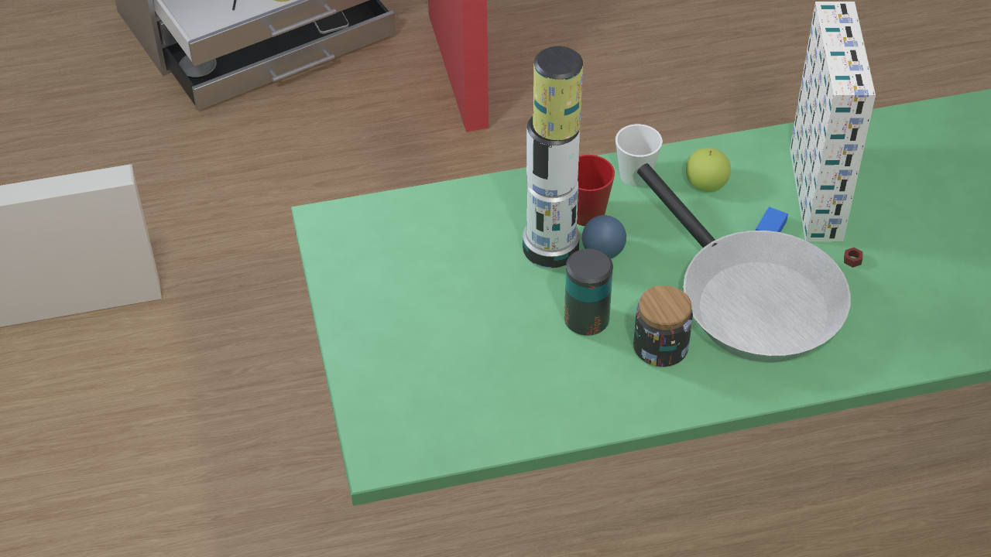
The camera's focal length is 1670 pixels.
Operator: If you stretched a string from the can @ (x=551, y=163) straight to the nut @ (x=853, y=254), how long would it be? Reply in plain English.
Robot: I get 0.5m.
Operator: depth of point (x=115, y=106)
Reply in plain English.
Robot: 3.9m.
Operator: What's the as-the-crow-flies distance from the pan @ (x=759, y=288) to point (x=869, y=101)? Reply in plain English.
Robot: Roughly 0.3m in a straight line.
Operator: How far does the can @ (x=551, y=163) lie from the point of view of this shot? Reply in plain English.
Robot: Roughly 2.3m from the viewpoint.
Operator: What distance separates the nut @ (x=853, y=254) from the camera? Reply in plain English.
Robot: The depth is 2.5m.
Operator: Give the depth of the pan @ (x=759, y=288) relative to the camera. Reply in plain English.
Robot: Its depth is about 2.5m.
